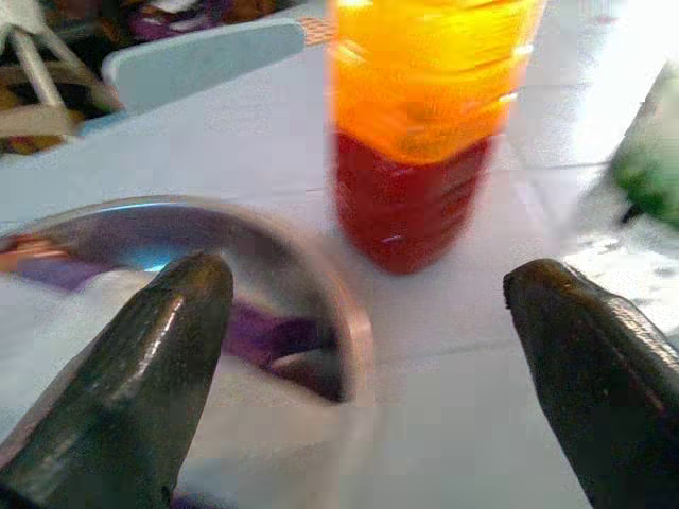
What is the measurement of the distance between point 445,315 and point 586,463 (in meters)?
0.11

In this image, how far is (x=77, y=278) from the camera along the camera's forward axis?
0.15 m

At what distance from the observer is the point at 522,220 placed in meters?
0.22

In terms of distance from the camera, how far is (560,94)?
1.085ft

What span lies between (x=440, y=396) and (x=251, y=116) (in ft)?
0.78

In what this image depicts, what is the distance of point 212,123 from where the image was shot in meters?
0.30

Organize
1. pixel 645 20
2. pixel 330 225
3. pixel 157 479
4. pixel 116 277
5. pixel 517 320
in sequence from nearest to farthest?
pixel 157 479 → pixel 517 320 → pixel 116 277 → pixel 330 225 → pixel 645 20

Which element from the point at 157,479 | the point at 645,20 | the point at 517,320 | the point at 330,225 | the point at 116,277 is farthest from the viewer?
the point at 645,20

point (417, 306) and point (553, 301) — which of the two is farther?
point (417, 306)

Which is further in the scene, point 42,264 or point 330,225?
point 330,225

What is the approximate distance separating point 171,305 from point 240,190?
0.600 feet

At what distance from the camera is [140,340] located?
6.3 cm

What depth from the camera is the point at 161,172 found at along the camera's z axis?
262 mm

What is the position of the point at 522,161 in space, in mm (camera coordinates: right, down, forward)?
(112, -55, 266)

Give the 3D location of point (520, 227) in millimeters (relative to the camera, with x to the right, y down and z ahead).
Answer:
(92, -12, 220)

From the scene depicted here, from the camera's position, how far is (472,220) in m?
0.22

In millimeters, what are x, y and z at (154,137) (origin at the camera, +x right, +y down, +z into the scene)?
(-126, -77, 291)

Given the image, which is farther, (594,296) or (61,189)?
(61,189)

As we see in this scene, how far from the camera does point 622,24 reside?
431 millimetres

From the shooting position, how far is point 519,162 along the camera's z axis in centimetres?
26.4

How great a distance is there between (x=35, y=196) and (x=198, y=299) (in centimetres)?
22.8
